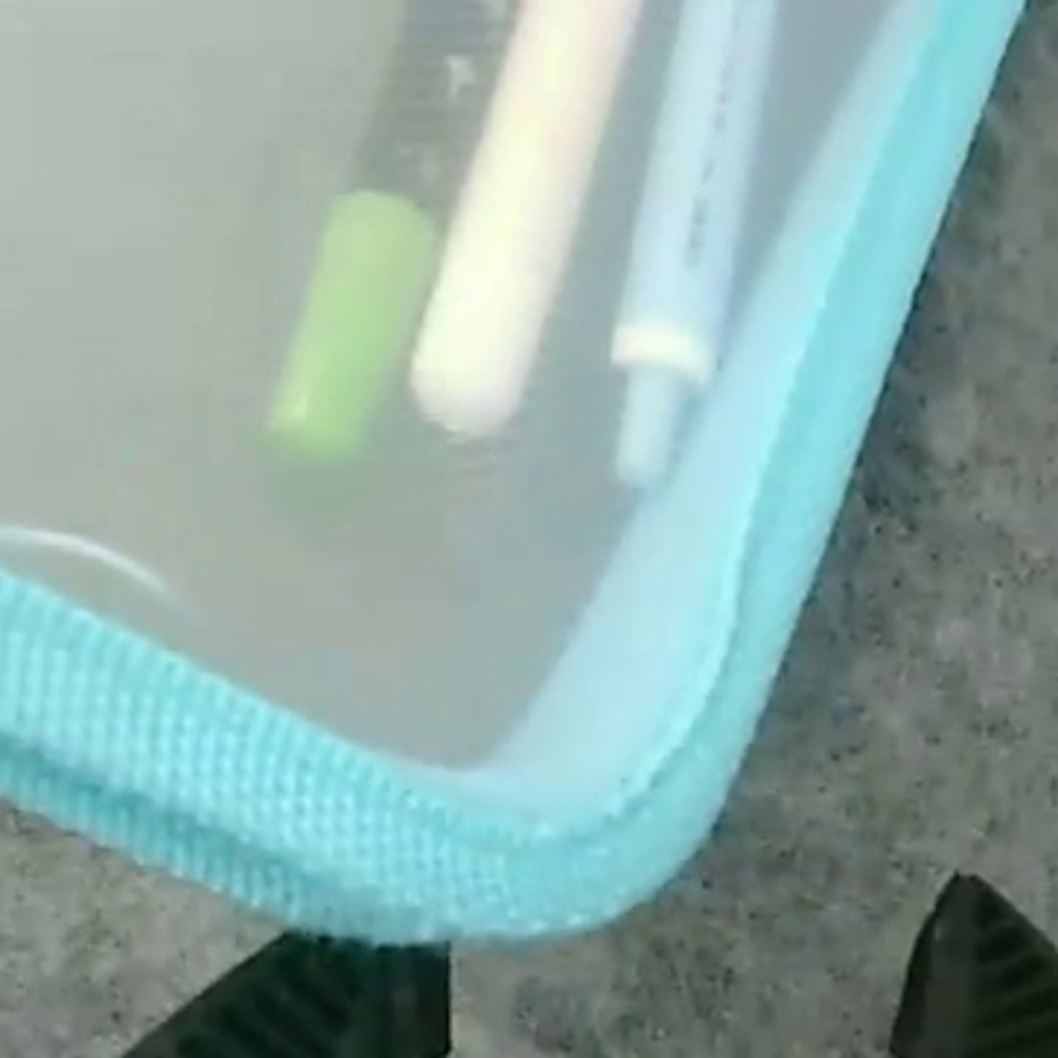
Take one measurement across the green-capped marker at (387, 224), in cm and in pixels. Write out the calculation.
Real size: about 1.4 cm
Edge pixels: (333, 208), (442, 242)
Apparent size = sqrt((442 - 333)^2 + (242 - 208)^2) = 114 px
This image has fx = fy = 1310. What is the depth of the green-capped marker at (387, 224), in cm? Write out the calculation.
Distance from the camera = focal length * real size / apparent size = 1310 * 1.4 / 114 = 16.1 cm
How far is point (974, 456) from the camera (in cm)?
19.2
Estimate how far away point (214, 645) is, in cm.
16.2
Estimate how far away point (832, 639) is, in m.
0.185
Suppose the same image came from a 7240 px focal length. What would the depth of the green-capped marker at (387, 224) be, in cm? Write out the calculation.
Distance from the camera = focal length * real size / apparent size = 7240 * 1.4 / 114 = 88.9 cm
